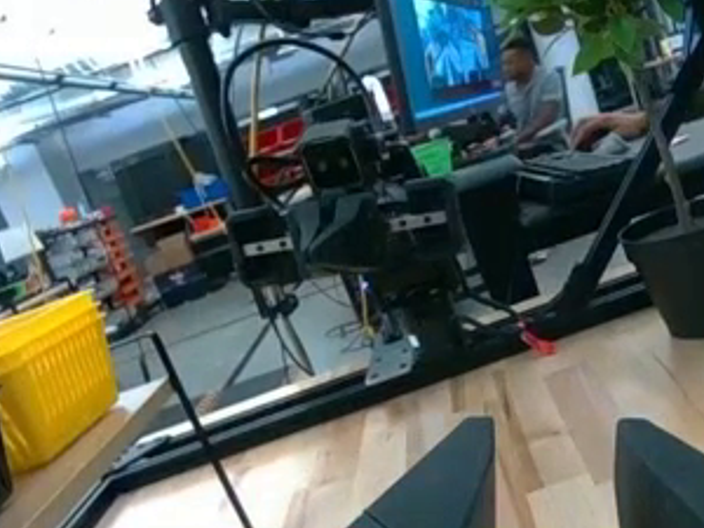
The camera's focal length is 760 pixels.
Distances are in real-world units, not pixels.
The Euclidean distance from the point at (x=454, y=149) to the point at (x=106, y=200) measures 428 centimetres.
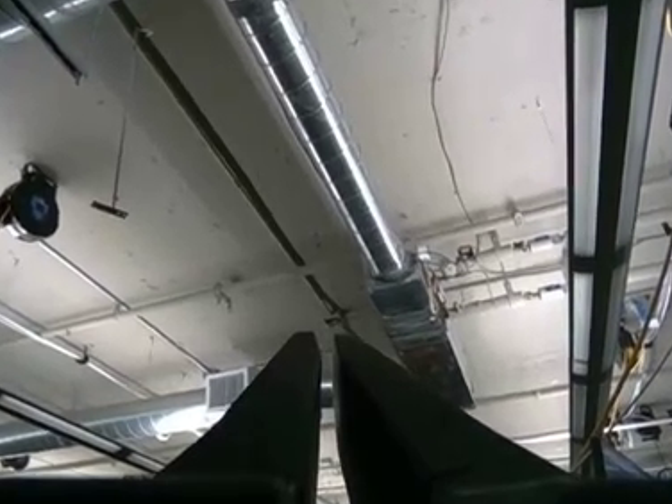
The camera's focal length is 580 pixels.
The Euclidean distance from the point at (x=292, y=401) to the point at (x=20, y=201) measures 226 centimetres.
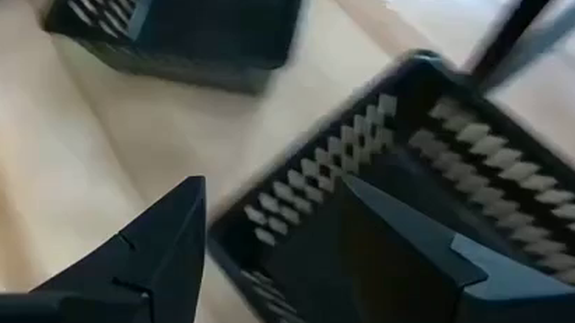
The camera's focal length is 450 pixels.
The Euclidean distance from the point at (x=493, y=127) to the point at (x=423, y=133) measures 3 centimetres.
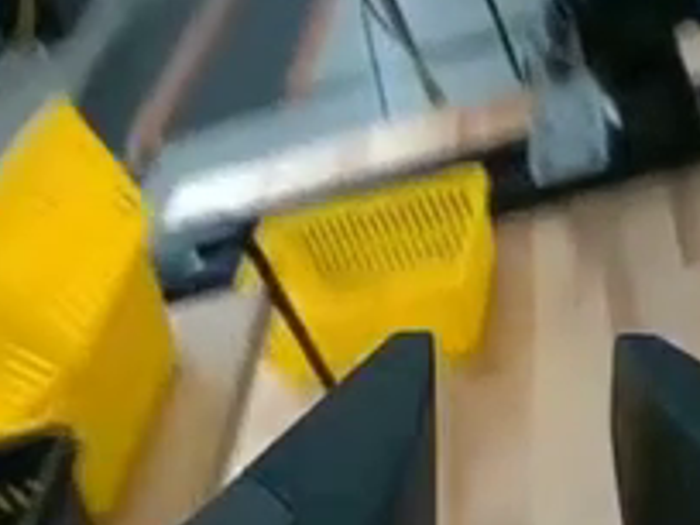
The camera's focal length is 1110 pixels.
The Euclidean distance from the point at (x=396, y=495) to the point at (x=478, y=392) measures 57 centimetres.
